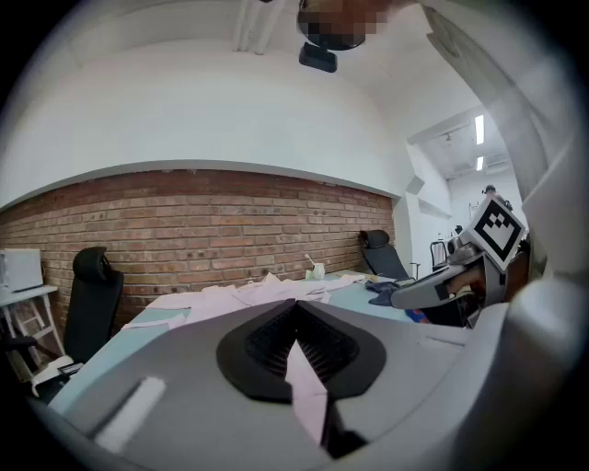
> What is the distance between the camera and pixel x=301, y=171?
792 mm
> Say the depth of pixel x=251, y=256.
755 mm
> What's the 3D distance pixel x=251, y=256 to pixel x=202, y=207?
383 mm
